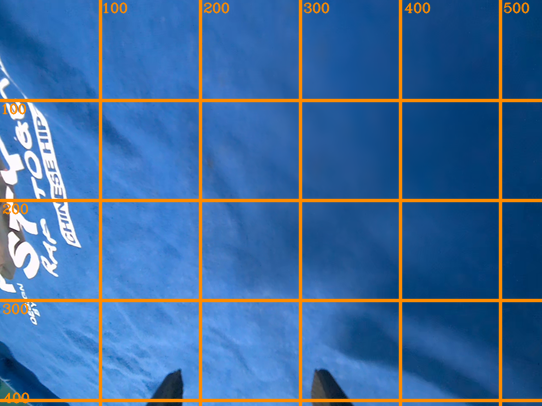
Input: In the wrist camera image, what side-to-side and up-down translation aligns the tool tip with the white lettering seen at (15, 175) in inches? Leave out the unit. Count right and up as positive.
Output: -4.9, 1.6
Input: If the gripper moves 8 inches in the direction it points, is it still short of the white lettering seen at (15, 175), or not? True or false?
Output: False
